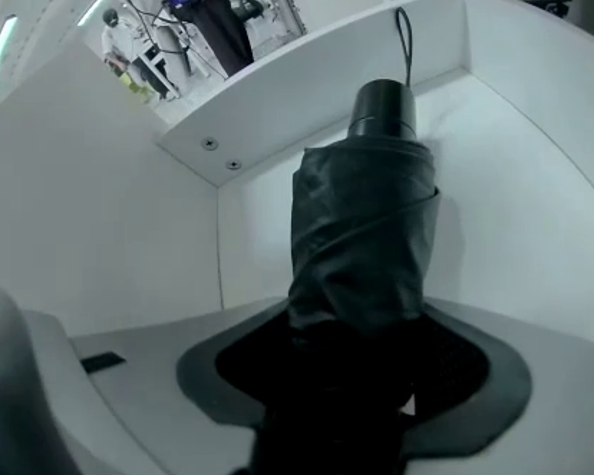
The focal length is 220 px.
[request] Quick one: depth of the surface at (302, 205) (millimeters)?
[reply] ~91 mm
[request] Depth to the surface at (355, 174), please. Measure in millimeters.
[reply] ~76 mm
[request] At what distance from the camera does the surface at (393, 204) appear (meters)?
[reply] ~0.072 m
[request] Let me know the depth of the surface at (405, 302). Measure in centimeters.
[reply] ~7.3 cm
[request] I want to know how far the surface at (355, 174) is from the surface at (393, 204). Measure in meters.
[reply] ~0.019 m
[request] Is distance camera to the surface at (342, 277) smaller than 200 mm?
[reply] Yep
